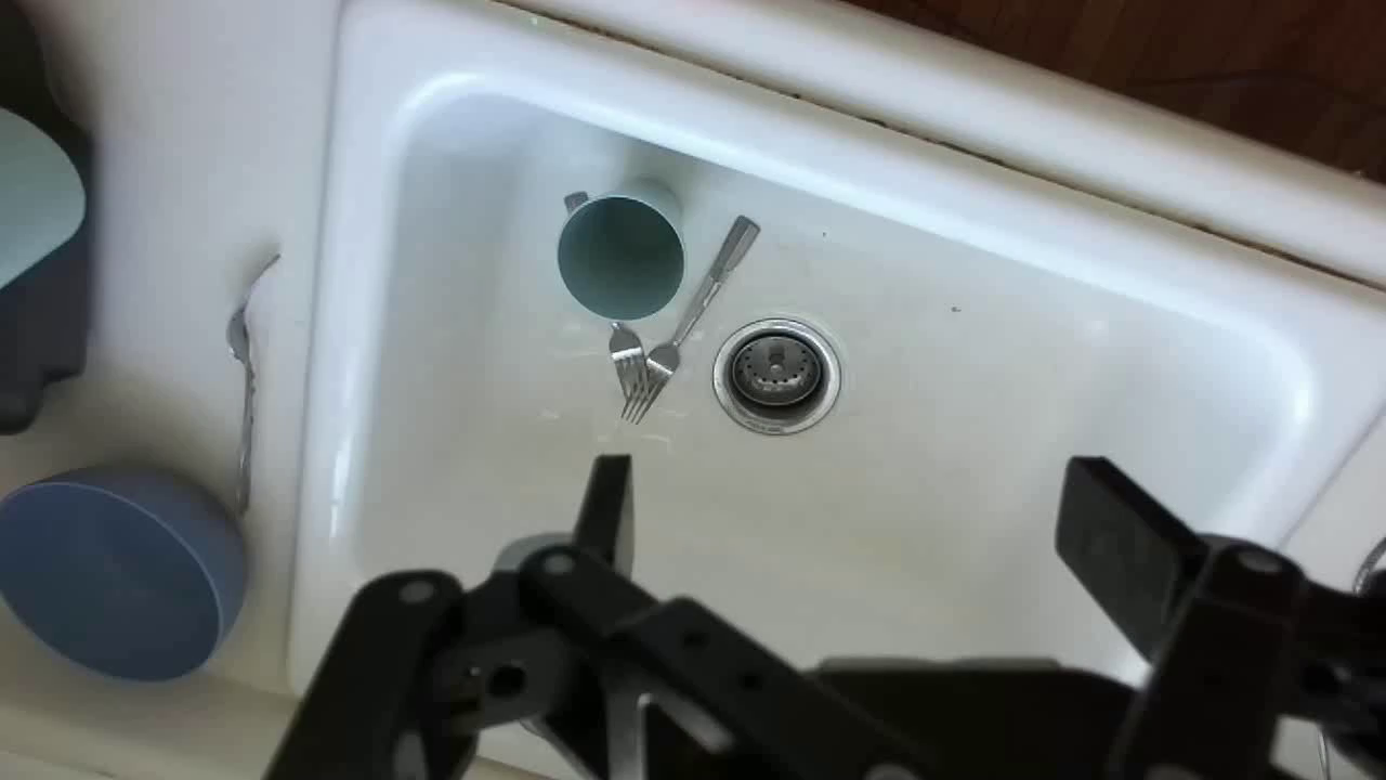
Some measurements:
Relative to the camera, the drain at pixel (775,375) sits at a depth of 55.1 cm.
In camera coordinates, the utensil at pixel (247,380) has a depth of 54.6 cm.
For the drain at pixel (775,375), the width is 8.6 cm.
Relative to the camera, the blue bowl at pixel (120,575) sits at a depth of 61.7 cm.
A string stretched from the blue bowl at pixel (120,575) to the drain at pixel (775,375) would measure 52.9 cm.
